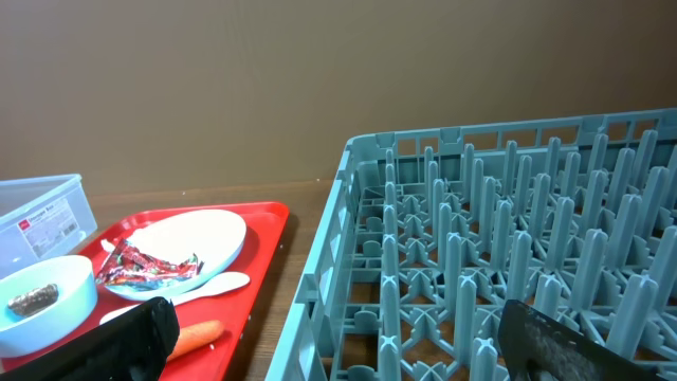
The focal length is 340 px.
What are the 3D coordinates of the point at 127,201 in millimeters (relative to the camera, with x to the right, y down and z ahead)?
(-409, 24, 672)

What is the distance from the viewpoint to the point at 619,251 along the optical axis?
0.31 meters

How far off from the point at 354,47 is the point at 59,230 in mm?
523

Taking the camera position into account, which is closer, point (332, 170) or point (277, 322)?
point (277, 322)

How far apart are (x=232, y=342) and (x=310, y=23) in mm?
460

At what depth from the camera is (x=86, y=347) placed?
0.06 meters

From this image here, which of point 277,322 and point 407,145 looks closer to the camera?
point 277,322

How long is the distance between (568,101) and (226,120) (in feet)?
1.87

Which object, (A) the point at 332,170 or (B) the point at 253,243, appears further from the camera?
(A) the point at 332,170

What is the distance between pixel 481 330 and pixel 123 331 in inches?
10.57

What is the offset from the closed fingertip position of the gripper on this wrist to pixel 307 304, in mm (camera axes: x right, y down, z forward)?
(-19, 43, 138)

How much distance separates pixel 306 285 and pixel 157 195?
560mm

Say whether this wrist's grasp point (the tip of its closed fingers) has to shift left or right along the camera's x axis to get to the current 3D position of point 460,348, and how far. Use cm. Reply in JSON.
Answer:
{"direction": "right", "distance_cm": 9.4}

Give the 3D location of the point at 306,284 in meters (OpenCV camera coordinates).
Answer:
(-0.020, 0.067, 0.243)

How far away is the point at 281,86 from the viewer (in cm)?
58.2

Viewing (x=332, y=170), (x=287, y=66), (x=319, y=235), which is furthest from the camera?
(x=332, y=170)

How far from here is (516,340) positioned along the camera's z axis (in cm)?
8.6

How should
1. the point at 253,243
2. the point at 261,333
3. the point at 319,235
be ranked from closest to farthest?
the point at 319,235
the point at 261,333
the point at 253,243

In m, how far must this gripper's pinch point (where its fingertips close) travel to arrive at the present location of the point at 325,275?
0.18

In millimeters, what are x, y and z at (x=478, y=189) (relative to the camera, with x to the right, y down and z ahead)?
(179, 1, 426)

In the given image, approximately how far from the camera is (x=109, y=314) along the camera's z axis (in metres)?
0.37

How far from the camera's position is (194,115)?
0.62 metres

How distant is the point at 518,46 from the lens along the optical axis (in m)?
0.51

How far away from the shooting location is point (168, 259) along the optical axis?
0.44 metres

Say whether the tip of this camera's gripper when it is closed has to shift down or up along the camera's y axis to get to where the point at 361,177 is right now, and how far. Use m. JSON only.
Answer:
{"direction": "up", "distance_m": 0.053}

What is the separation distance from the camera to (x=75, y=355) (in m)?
0.06

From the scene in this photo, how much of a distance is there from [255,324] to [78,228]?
0.39 m
